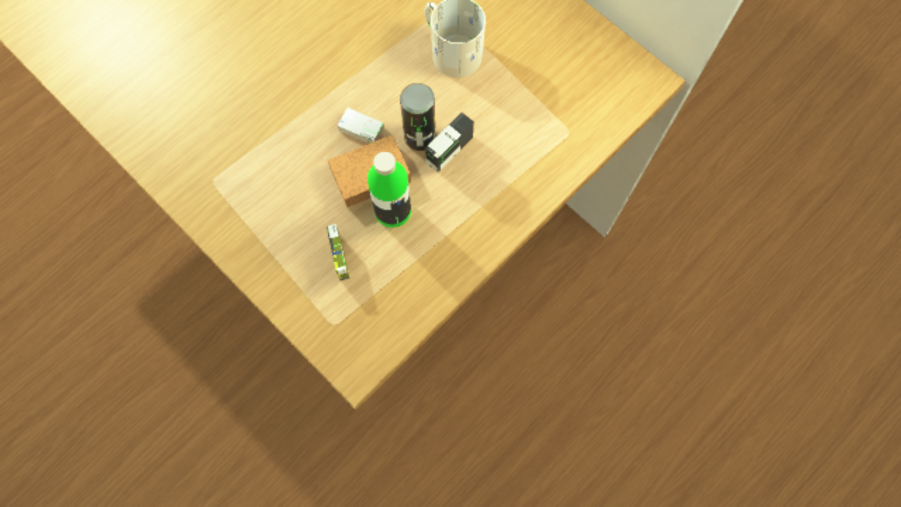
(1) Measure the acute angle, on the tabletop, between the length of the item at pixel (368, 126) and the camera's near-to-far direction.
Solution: roughly 66 deg
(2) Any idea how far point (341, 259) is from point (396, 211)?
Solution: roughly 0.111 m
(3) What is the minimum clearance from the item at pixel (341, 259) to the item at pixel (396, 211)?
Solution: roughly 0.064 m
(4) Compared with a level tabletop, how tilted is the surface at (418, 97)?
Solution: roughly 0 deg
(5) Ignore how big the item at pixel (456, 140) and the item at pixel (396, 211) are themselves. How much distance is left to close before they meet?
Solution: roughly 0.068 m
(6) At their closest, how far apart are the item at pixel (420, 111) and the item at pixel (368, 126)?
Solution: roughly 0.036 m
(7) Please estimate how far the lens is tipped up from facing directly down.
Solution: roughly 19 deg
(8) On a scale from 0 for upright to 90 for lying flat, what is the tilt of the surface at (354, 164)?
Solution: roughly 90 deg
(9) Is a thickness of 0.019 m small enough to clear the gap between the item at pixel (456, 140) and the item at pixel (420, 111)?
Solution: no
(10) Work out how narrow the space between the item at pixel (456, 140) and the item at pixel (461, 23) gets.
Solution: roughly 0.095 m
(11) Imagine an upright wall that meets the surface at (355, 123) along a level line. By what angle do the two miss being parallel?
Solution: roughly 89 deg
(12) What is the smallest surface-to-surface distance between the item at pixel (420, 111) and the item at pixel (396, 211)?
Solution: roughly 0.082 m
